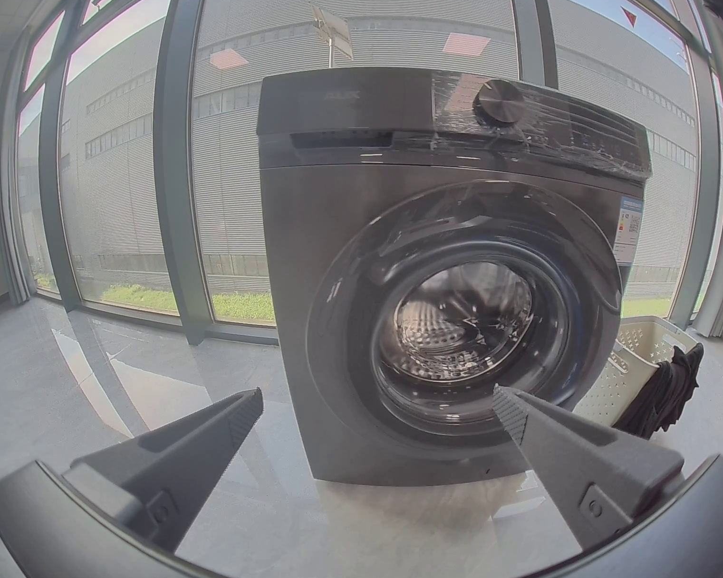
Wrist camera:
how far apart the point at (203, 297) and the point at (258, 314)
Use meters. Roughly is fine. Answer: 0.28 meters.
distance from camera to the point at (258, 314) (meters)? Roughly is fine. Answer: 1.10 meters.
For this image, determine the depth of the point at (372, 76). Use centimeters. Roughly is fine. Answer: 21 centimeters.
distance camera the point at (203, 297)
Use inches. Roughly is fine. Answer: 41 inches.
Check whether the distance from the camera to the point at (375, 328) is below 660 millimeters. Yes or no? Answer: Yes.
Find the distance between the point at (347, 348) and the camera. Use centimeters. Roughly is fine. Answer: 32 centimeters.
